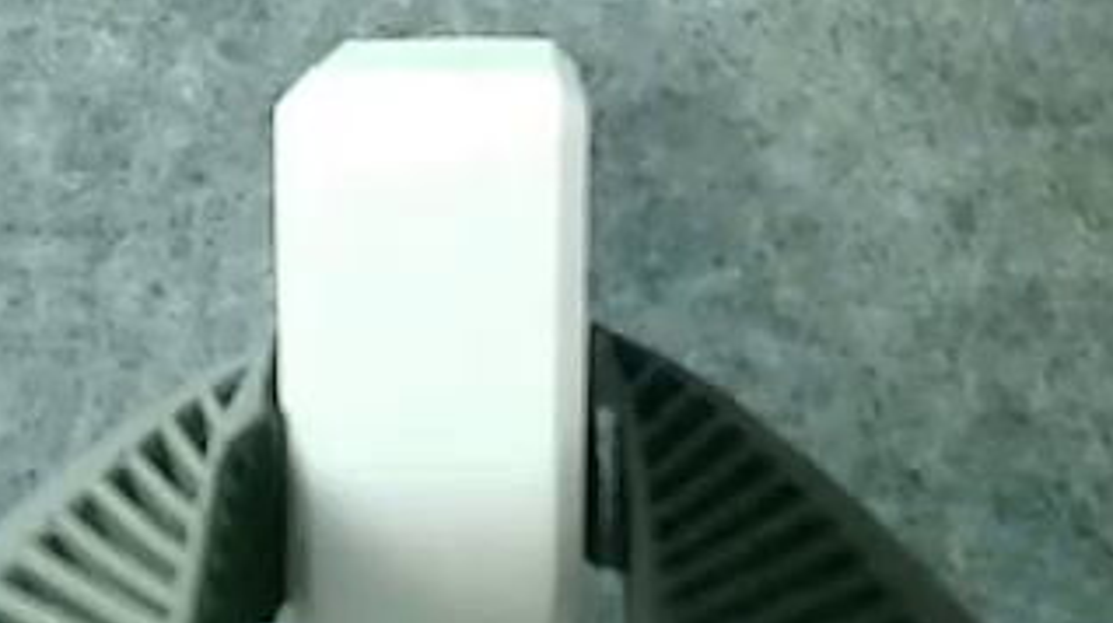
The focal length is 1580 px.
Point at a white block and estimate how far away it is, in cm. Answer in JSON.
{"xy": [428, 155], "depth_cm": 11.2}
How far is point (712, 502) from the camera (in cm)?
10.5
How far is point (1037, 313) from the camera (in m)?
0.171
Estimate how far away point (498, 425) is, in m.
0.113
